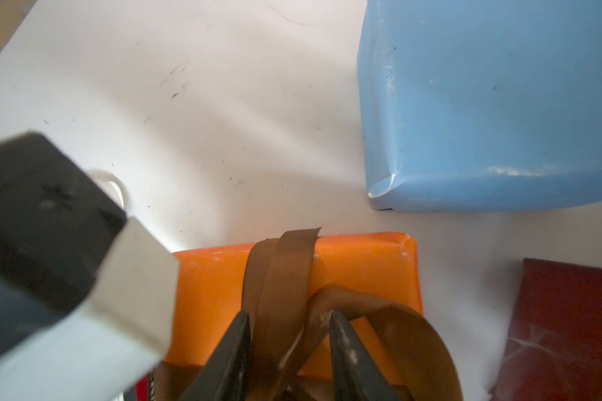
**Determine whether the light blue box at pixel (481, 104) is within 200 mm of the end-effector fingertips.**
yes

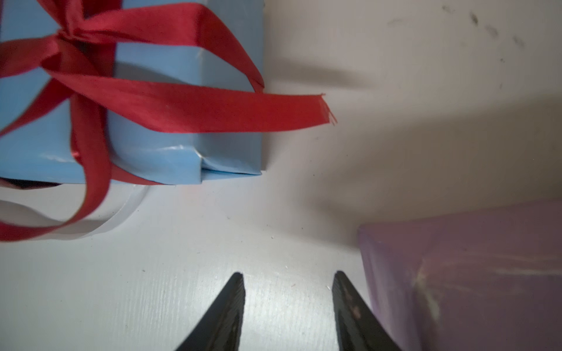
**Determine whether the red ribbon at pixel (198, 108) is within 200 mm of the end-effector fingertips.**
yes

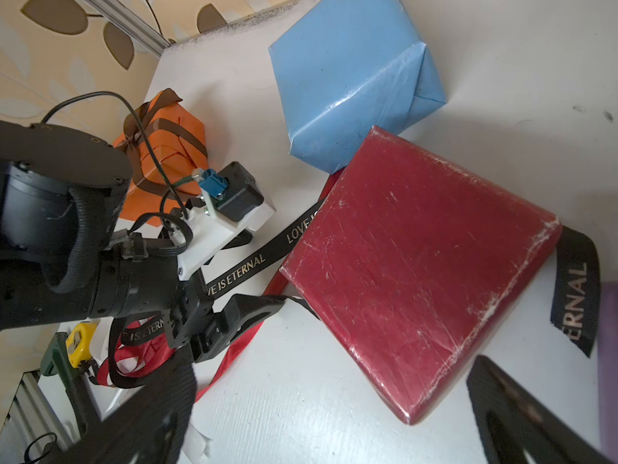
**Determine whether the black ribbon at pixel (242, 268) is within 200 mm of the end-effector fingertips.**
no

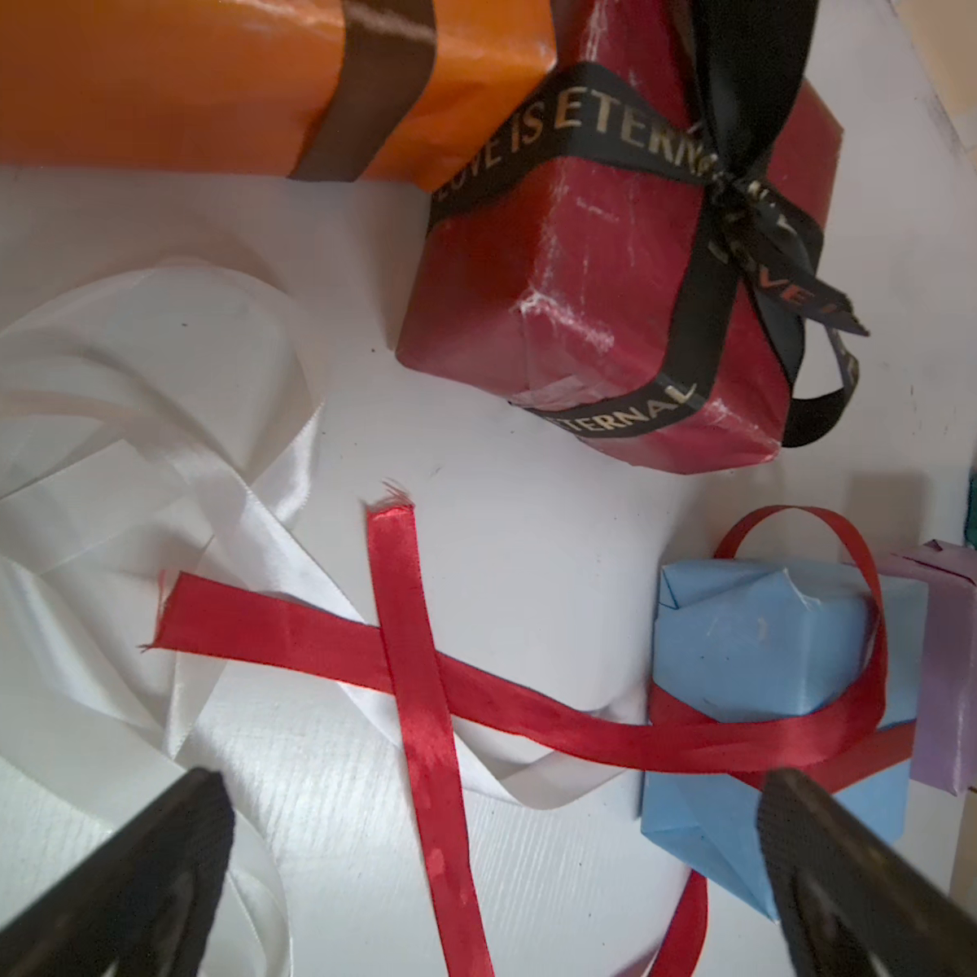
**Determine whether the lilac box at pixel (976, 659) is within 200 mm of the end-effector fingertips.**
no

